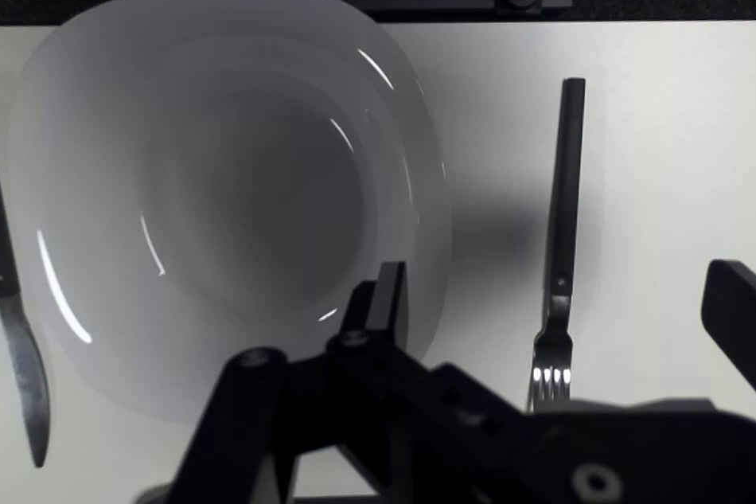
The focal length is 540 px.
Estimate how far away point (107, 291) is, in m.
0.299
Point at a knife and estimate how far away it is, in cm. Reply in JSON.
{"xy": [29, 361], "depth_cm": 32.5}
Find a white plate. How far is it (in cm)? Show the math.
Position in the image: (227, 176)
Opposite edges: (16, 248), (433, 131)
Span in pixels = √((433 - 16)² + (248 - 131)²) = 433 px
Physical span ≈ 23.0 cm
Depth = focal length · physical span / span in pixels = 540 · 23.0 / 433 = 28.7 cm
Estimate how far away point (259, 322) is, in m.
0.307
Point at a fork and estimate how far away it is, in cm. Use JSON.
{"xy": [553, 341], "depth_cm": 30.6}
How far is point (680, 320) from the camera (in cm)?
30.4
